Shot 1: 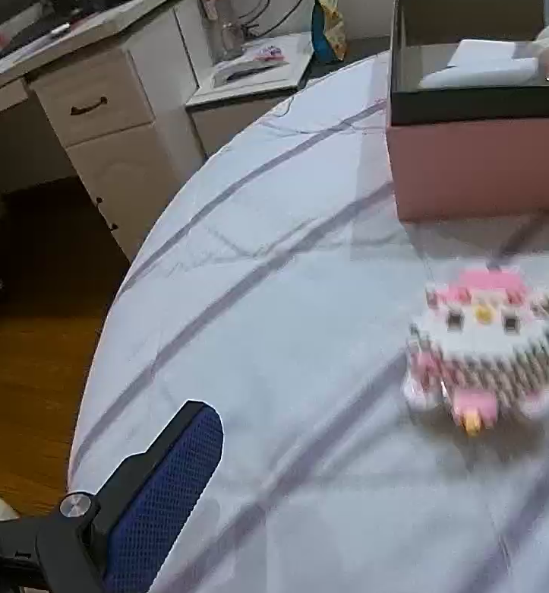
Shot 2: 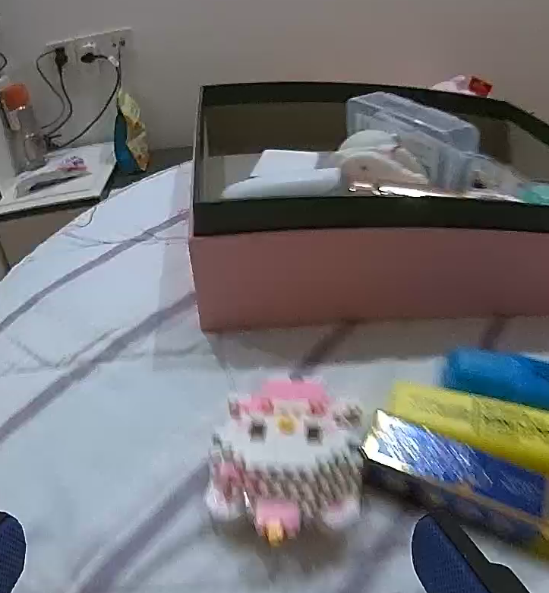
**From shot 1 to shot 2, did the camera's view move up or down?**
up

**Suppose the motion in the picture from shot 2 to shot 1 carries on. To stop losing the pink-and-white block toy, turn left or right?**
right

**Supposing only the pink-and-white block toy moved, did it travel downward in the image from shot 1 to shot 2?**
yes

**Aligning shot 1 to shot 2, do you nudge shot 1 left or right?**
left

